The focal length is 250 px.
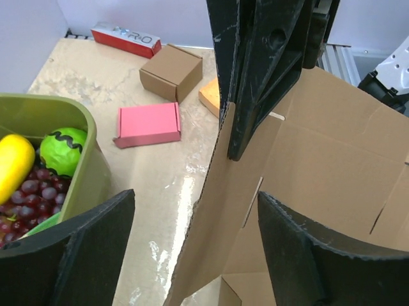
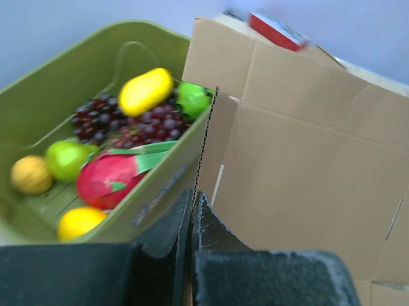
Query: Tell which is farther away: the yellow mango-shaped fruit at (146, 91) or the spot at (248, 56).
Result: the yellow mango-shaped fruit at (146, 91)
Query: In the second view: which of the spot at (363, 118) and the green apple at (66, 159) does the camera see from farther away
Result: the green apple at (66, 159)
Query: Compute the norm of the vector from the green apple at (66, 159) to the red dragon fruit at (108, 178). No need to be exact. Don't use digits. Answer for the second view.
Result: ten centimetres
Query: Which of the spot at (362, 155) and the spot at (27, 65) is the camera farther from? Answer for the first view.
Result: the spot at (27, 65)
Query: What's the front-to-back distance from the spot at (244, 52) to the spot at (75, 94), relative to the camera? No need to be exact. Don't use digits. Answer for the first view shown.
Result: forty-six centimetres
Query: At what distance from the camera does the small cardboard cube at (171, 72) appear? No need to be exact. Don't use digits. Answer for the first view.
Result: fifty-six centimetres
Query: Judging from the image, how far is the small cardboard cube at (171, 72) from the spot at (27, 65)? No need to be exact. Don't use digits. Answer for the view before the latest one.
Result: thirty-five centimetres
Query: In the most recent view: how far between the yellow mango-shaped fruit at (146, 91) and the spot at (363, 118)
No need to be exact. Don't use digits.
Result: thirty-three centimetres
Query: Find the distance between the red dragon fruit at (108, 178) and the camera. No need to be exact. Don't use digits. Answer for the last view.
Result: thirty-five centimetres
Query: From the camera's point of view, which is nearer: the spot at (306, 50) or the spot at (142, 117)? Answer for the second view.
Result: the spot at (142, 117)
